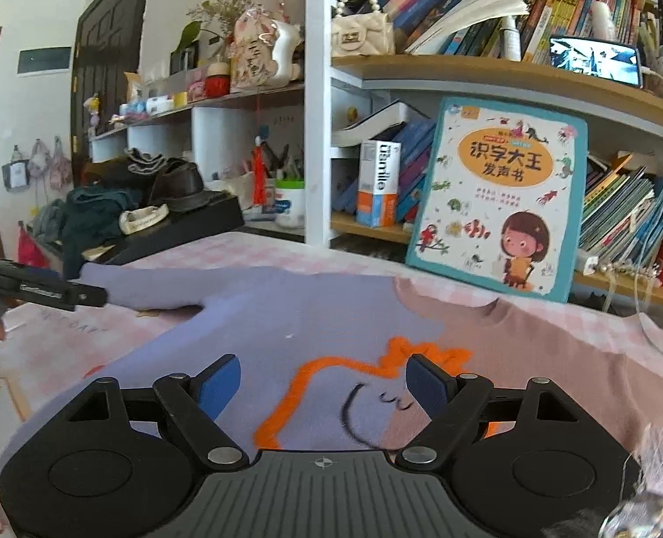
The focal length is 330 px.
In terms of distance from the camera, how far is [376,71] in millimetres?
508

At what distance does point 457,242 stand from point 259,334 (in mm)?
307

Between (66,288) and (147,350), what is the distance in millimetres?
86

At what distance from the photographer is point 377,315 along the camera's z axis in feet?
1.089

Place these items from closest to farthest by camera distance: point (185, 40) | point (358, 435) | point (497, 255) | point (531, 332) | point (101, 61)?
1. point (358, 435)
2. point (531, 332)
3. point (497, 255)
4. point (185, 40)
5. point (101, 61)

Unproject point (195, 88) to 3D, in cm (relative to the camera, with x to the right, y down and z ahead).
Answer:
(-34.7, -47.1, 71.6)

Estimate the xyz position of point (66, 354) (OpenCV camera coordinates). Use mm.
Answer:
(-261, 82, 241)

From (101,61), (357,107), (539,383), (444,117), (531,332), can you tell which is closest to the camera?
(539,383)

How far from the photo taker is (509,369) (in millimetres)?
244

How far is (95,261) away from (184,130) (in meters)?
0.825

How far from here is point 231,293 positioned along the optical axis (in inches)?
13.60

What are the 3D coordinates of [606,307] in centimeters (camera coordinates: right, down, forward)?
(40.5, 5.2, 36.1)

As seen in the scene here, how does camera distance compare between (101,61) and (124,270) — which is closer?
(124,270)

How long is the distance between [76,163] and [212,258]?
227.3 centimetres

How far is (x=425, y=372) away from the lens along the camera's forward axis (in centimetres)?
10.6

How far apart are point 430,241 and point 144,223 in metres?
0.504

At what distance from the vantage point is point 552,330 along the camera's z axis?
28.7cm

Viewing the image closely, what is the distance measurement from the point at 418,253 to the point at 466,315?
6.33 inches

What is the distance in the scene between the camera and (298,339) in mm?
287

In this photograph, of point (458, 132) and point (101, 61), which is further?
point (101, 61)

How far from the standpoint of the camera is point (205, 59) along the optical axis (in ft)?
3.130

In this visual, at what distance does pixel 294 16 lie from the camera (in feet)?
2.164

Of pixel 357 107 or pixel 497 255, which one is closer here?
pixel 497 255
